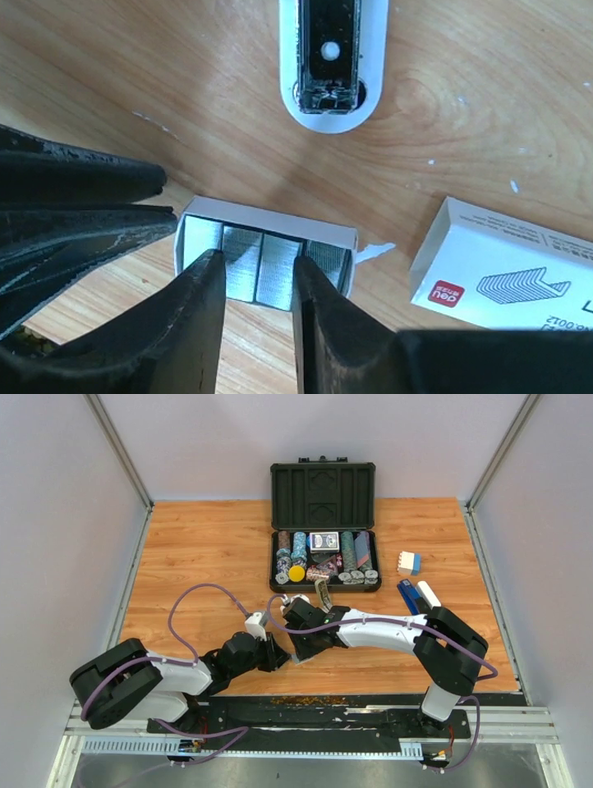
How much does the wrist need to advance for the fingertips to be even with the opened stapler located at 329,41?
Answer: Approx. 25 mm.
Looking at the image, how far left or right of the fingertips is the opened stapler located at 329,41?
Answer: About 19 mm right, I think.
